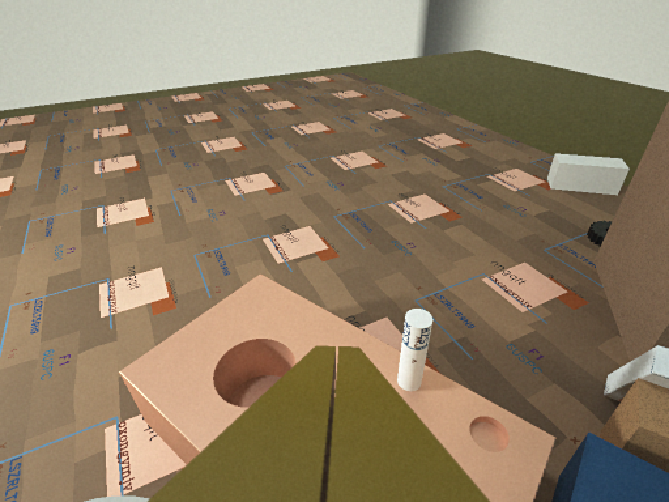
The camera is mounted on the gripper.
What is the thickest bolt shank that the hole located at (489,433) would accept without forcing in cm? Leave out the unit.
1.9
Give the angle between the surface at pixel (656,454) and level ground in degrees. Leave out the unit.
90
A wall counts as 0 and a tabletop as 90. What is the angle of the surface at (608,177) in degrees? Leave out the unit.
0
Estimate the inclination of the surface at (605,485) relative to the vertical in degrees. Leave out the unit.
90
